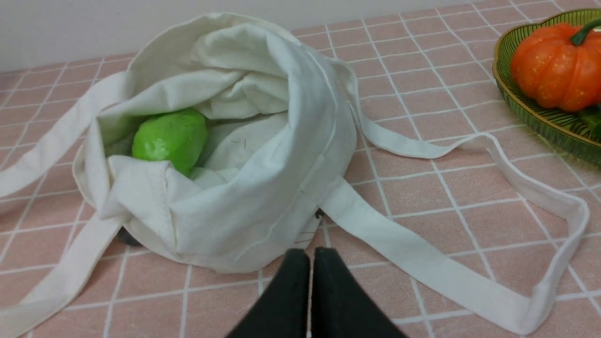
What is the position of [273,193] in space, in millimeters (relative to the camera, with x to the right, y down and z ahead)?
(-16, 10, 234)

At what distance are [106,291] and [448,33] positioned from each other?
1.523 ft

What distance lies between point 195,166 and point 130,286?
10.3 cm

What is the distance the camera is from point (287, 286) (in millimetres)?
92

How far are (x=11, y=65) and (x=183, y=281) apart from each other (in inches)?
18.01

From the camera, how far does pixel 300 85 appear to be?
0.25 metres

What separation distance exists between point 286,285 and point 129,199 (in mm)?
173

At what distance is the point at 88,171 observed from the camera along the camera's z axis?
0.28m

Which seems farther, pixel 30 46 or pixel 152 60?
pixel 30 46

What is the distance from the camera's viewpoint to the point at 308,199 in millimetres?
271

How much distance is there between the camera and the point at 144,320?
263mm

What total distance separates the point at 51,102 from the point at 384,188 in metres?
0.40

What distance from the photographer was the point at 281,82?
0.34 metres

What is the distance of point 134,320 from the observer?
263 mm

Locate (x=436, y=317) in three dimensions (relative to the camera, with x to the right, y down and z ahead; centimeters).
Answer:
(7.8, 8.3, 24.8)

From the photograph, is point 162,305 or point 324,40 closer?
point 162,305

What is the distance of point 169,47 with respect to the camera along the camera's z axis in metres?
0.32

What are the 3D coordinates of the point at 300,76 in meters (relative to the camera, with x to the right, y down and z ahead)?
(-0.001, -0.060, 0.261)

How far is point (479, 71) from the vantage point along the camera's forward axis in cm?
45.1

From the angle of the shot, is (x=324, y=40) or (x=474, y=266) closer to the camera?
(x=474, y=266)

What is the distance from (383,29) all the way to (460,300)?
1.263 feet
